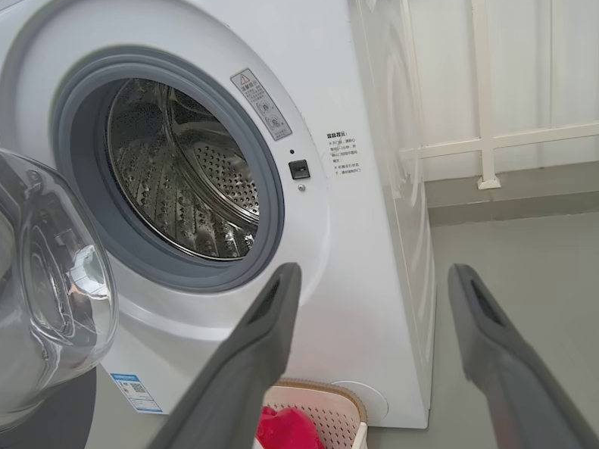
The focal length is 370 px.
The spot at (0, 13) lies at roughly 48.8 cm from the camera.
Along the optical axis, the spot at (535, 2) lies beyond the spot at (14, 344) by 71.6 cm.
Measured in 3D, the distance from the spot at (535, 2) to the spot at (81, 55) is 123.2 cm.
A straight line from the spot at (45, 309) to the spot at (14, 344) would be 3.9 cm long.
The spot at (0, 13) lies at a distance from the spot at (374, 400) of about 70.1 cm.
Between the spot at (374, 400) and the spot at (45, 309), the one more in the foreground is the spot at (45, 309).
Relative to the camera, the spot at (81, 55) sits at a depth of 49.3 cm.
